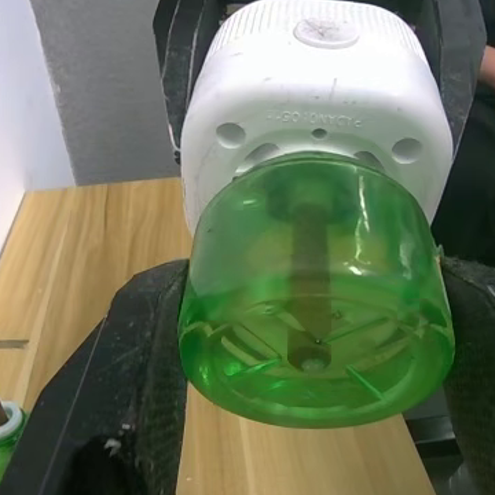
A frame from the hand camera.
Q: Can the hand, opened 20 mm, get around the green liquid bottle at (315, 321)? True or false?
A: False
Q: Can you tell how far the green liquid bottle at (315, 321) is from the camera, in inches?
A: 3 in
